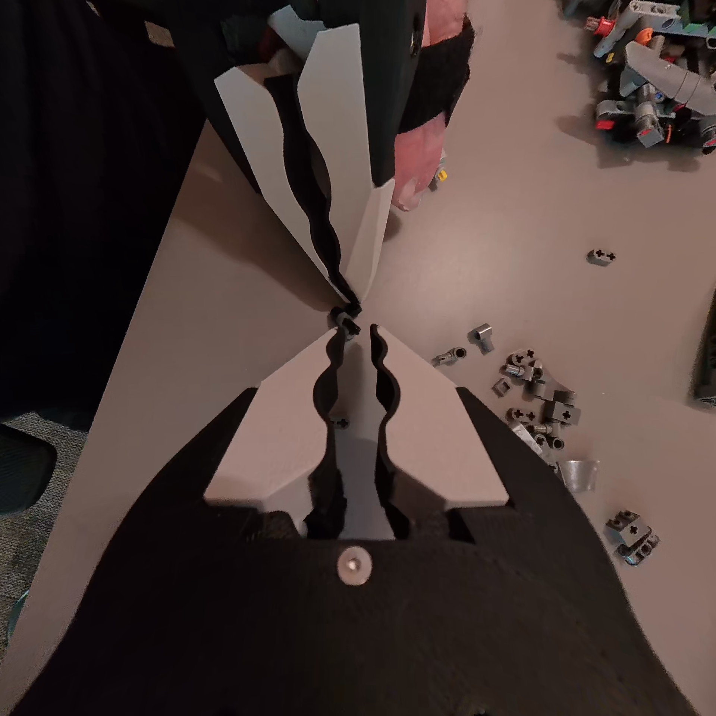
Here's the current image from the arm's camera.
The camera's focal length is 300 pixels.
Question: What depth does the camera see the tan table seen at <484, 240> at (centimeters)?
Answer: 18.1 centimeters

Question: For the log: distance between point <334, 380> and the tan table seen at <484, 240> (centimeters)?
Answer: 13.4 centimeters

Question: How far from the camera would you say the half-built model seen at <655, 89> is (centimeters)?
Answer: 17.7 centimeters

Question: What is the direct line distance between the half-built model seen at <655, 89> and point <46, 363> (centimeters)?
Answer: 41.6 centimeters

Question: Looking at this photo, what's the depth of point <207, 122> (centimeters)?
Answer: 17.0 centimeters

Question: Checking: how far is point <46, 363> from my camera right now (centimeters)?
Answer: 20.1 centimeters

